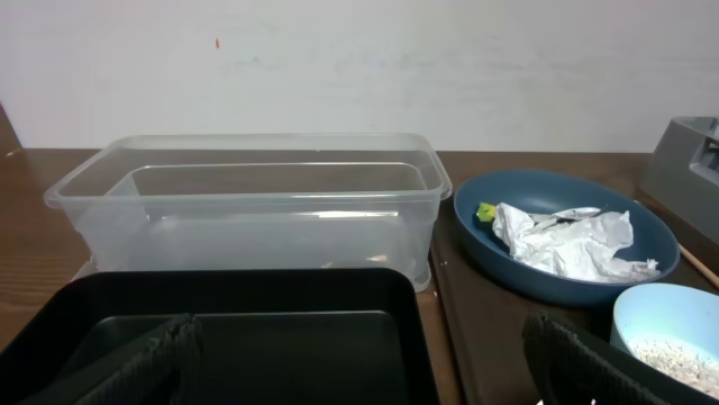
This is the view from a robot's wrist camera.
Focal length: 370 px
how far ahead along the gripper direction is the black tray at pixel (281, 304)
approximately 6.6 inches
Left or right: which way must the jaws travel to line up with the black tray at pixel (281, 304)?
left
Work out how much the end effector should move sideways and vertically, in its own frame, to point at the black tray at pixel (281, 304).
left 2.7 inches, down 5.5 inches
